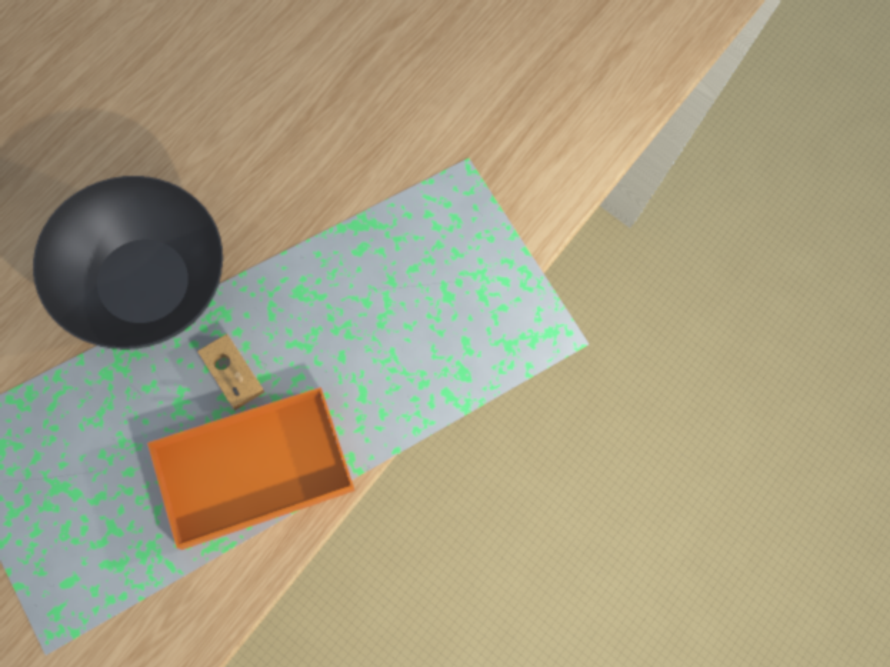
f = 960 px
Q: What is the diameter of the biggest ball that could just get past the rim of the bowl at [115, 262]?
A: 17.4 cm
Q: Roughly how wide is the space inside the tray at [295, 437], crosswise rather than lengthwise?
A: 9.8 cm
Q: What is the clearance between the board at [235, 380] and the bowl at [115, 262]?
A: 2.9 cm
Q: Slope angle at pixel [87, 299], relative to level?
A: 42 degrees
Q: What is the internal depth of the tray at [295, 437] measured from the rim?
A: 2.4 cm
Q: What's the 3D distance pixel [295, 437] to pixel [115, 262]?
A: 26.0 cm
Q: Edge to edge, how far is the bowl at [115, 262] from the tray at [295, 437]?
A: 8.6 cm
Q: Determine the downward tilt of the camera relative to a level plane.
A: 73 degrees
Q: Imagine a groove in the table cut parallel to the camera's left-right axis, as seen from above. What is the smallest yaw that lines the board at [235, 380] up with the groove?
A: 56 degrees
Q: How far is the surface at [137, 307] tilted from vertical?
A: 90 degrees
